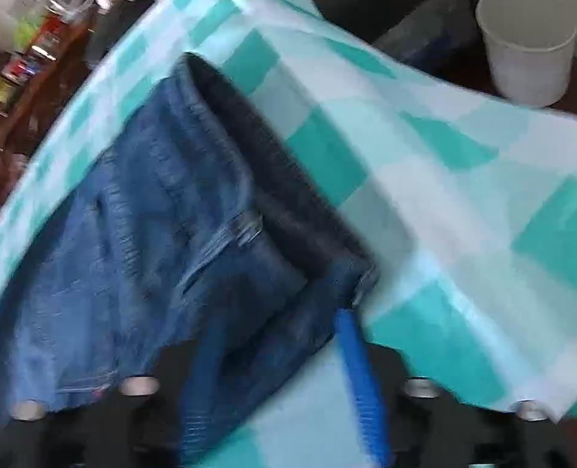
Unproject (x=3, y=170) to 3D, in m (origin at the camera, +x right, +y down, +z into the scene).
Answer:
(-1.081, -0.237, 1.115)

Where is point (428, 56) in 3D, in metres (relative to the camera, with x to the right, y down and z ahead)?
(0.325, -0.408, 0.758)

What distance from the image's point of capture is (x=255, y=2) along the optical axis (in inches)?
11.53

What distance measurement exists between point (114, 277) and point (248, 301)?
10.1cm

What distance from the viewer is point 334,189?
0.183 m

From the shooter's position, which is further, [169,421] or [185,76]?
[185,76]

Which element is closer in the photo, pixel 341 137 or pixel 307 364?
pixel 307 364

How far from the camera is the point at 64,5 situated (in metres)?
0.956

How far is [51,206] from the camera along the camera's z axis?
40.4 centimetres

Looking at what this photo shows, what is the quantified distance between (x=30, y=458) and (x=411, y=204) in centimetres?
16.2

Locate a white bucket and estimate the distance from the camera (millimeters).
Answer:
(526,40), 633 millimeters

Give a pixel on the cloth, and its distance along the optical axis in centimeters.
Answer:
[487, 198], 18.6 centimeters

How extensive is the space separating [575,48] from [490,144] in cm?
80.7

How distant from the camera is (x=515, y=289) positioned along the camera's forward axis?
0.439 feet

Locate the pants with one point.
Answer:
(167,248)

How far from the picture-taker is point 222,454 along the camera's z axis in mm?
173

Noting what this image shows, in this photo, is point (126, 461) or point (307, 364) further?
point (307, 364)

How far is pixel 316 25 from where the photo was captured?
30.3 cm

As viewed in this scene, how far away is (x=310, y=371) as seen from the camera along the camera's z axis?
0.541 ft

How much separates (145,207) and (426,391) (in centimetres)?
17.4
